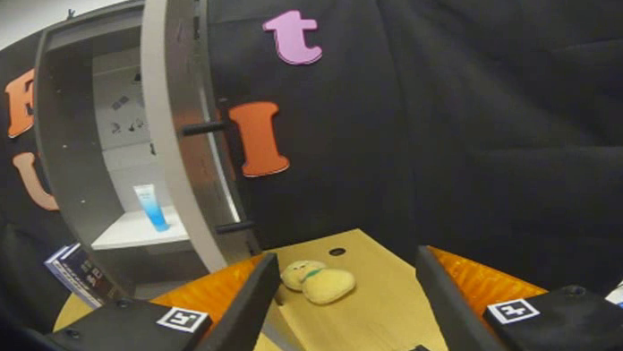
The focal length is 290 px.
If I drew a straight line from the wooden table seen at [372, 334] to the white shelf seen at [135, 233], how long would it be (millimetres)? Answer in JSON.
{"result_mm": 605}
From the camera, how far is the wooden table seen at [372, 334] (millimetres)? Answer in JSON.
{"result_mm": 564}
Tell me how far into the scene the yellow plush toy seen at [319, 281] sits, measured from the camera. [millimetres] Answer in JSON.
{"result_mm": 720}
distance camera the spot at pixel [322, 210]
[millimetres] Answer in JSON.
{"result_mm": 1157}
